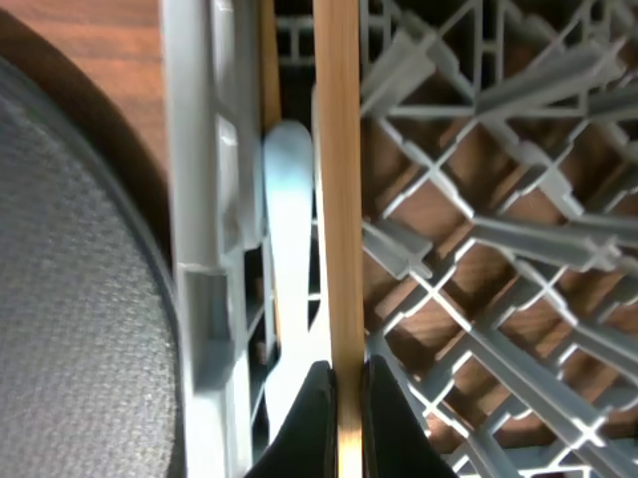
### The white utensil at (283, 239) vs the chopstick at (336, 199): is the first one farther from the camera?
Yes.

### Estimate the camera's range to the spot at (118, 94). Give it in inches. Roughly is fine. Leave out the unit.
8

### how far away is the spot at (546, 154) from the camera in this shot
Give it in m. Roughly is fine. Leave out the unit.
0.19

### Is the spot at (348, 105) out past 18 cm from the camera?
No.

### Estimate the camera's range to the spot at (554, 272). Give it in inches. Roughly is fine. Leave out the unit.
8

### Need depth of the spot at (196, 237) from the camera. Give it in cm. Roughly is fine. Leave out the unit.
10

